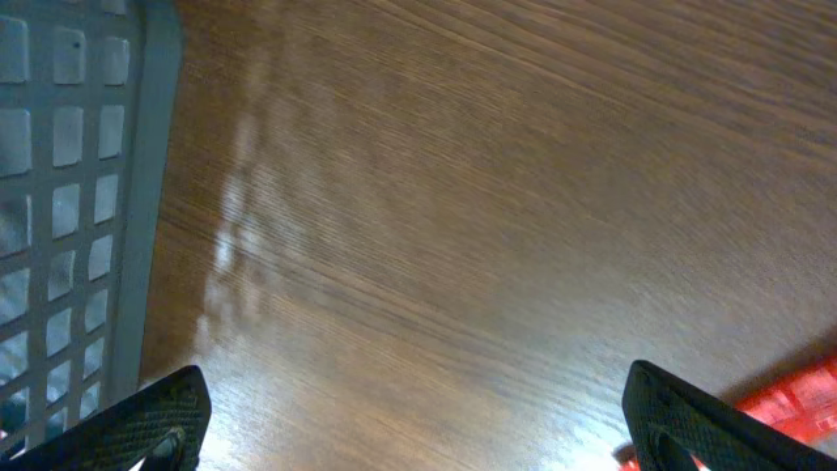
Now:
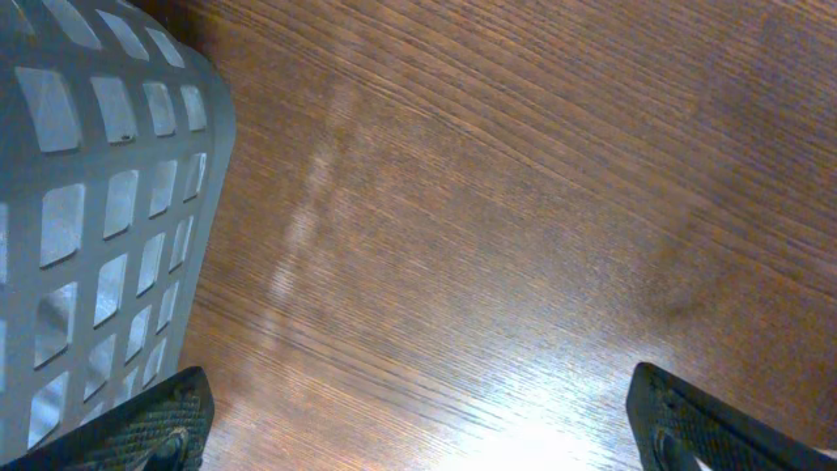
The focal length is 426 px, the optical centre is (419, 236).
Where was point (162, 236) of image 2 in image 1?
[78, 107]
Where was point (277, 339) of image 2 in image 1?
[228, 248]
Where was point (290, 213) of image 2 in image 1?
[227, 114]
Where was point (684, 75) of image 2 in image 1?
out of view
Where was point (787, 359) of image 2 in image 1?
[756, 239]
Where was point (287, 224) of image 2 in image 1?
[225, 125]
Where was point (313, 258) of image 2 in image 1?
[250, 159]
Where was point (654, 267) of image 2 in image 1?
[586, 137]
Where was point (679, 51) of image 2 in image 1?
out of view
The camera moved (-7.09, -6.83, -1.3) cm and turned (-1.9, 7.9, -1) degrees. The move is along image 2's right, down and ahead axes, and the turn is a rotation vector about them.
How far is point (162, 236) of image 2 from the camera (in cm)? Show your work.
In image 1: (78, 107)
Lens distortion: small
Corrected for the turn = (78, 107) rotated by (1.9, -7.9, 1) degrees = (-33, 65)
Disparity in x = -33 - 162 = -195 px
Pixels from centre = -33 - 419 = -452 px
Depth = (focal length · move right - pixels from centre · move ahead) / disparity = (426 · (-7.09) - (-452) · (-1.3)) / (-195) = (-3020.34 - 587.6) / (-195) = -3607.94 / (-195) = 18.5 cm
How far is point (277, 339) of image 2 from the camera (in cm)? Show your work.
In image 1: (228, 248)
Lens distortion: small
Corrected for the turn = (228, 248) rotated by (1.9, -7.9, 1) degrees = (152, 230)
Disparity in x = 152 - 277 = -125 px
Pixels from centre = 152 - 419 = -267 px
Depth = (focal length · move right - pixels from centre · move ahead) / disparity = (426 · (-7.09) - (-267) · (-1.3)) / (-125) = (-3020.34 - 347.1) / (-125) = -3367.44 / (-125) = 26.9 cm
